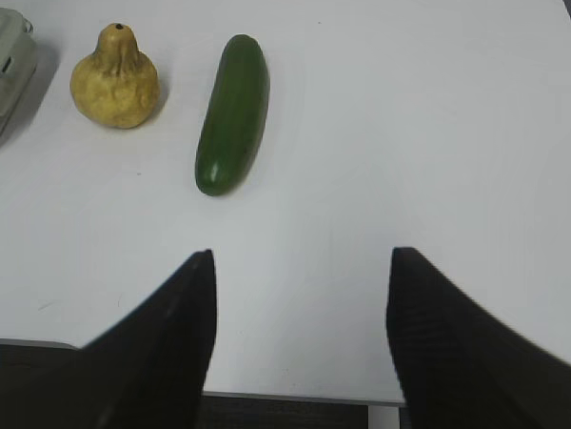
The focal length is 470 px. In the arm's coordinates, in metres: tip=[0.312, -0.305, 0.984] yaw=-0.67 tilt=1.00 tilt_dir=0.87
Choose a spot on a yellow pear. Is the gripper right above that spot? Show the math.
Yellow pear: pixel (115, 90)
Going straight down, the gripper lands at: (280, 406)
Gap right in the picture ≈ -0.140 m
Gap up in the picture ≈ 0.233 m
Picture right, in the arm's axes = (cos(yaw), sin(yaw)) = (cos(-0.67), sin(-0.67)) = (0.784, -0.621)
Picture up, in the arm's axes = (-sin(yaw), cos(yaw)) = (0.621, 0.784)
Move = gap right * picture right + gap up * picture up = -0.140 * (0.784, -0.621) + 0.233 * (0.621, 0.784) = (0.035, 0.270) m
Goal = tip + move = (0.312, -0.305) + (0.035, 0.270) = (0.347, -0.035) m
Length of the move = sqrt(0.035^2 + 0.270^2) = 0.272 m
Lined up (within 0.02 m)? 0.272 >= 0.02, so no
